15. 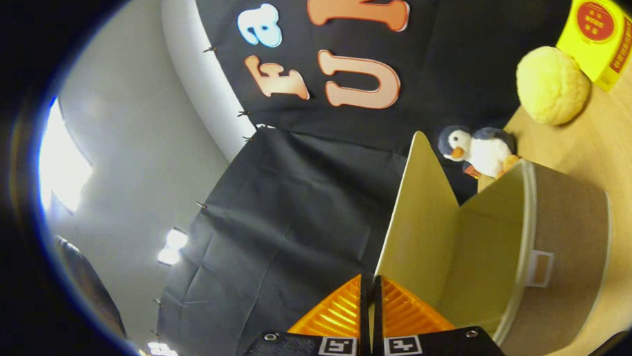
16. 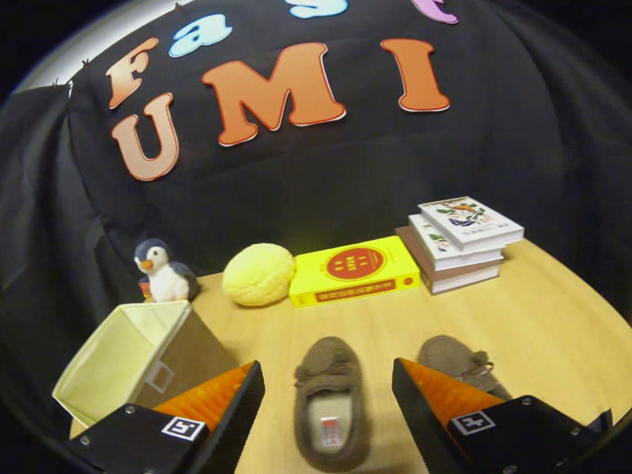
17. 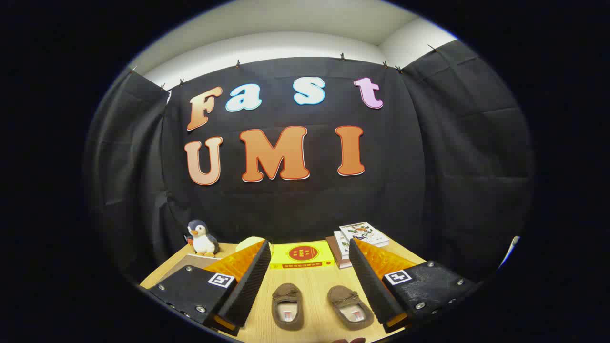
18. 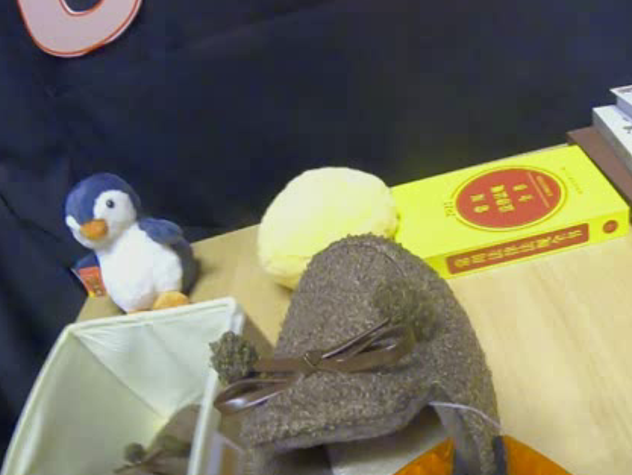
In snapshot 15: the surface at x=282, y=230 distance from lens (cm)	96.9
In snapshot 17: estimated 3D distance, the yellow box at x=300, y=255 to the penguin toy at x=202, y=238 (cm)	45.1
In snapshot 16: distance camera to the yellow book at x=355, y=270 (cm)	49.5
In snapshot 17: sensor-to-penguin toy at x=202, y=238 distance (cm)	53.3
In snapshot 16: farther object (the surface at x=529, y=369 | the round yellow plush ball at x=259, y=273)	round yellow plush ball at x=259, y=273
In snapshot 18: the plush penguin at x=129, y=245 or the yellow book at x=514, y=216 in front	yellow book
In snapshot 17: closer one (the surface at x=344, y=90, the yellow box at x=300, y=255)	yellow box at x=300, y=255
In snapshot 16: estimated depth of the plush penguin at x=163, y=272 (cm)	54.6
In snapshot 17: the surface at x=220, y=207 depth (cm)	78.0
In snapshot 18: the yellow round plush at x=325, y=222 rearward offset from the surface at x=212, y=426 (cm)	25.4
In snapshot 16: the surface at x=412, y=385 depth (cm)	9.9
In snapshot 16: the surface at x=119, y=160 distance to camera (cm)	68.6
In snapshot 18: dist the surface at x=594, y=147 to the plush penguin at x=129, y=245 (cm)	60.4
